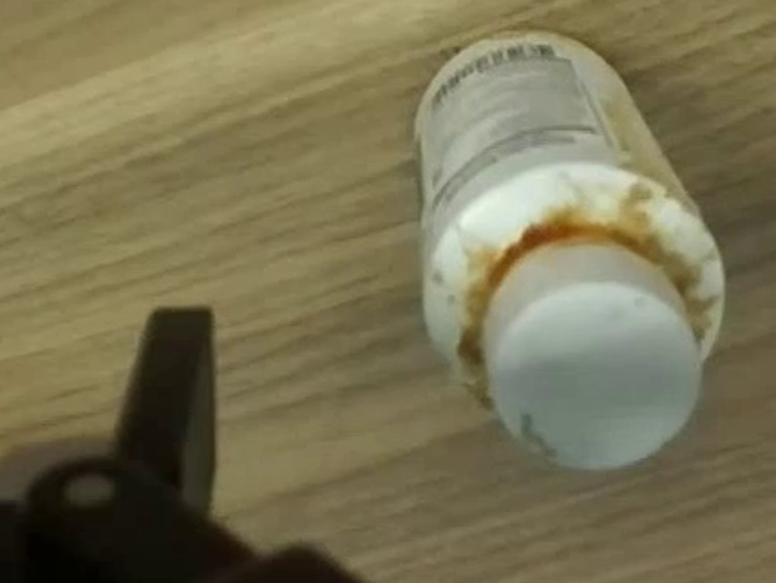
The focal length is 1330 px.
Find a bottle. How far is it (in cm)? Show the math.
Location: (570, 250)
Opposite edges: (427, 329), (677, 180)
Size in the image = sqrt((677 - 427)^2 + (329 - 180)^2) = 291 px
Real size ≈ 4.0 cm
Distance from the camera = focal length * real size / size in the image = 1330 * 4.0 / 291 = 18.3 cm
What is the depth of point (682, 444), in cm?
27.6
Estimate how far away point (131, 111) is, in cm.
25.8
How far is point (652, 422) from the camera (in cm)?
16.6
